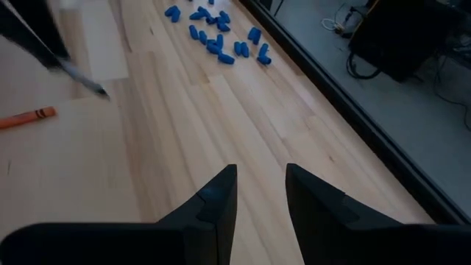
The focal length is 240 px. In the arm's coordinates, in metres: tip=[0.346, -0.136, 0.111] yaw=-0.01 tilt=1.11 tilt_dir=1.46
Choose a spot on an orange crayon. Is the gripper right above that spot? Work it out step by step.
Orange crayon: pixel (32, 116)
Where the gripper would land: (222, 250)
Error right in the picture: about -0.194 m
Error up in the picture: about 0.106 m
Picture right, in the arm's axes = (cos(yaw), sin(yaw)) = (cos(-0.01), sin(-0.01)) = (1.000, -0.010)
Picture up, in the arm's axes = (-sin(yaw), cos(yaw)) = (0.010, 1.000)
Move = error right * picture right + error up * picture up = -0.194 * (1.000, -0.010) + 0.106 * (0.010, 1.000) = (-0.193, 0.108) m
Goal = tip + move = (0.346, -0.136) + (-0.193, 0.108) = (0.153, -0.028) m
Length of the move = sqrt((-0.193)^2 + 0.108^2) = 0.221 m
Lined up (within 0.02 m)? 0.221 >= 0.02, so no
